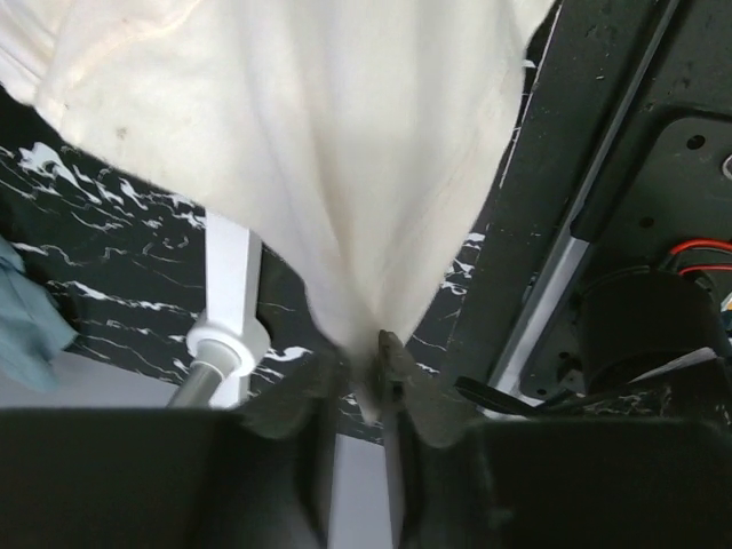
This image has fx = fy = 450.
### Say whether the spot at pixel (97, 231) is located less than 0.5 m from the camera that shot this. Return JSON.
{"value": true}

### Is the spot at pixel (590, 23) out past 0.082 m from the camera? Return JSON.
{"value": true}

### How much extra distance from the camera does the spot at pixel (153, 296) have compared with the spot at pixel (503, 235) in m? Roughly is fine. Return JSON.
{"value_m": 0.12}

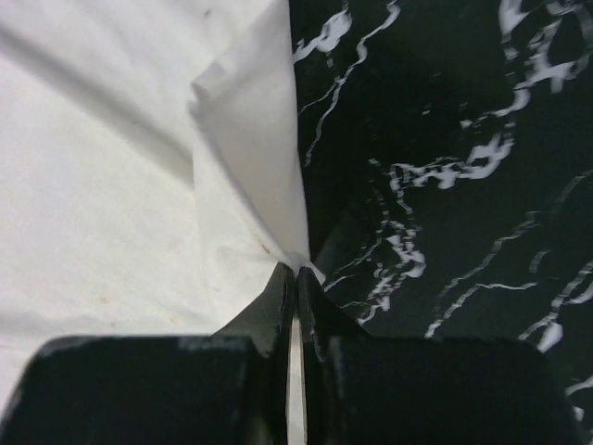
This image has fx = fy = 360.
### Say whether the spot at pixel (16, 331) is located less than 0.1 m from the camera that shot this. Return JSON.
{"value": false}

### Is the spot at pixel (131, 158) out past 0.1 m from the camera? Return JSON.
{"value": true}

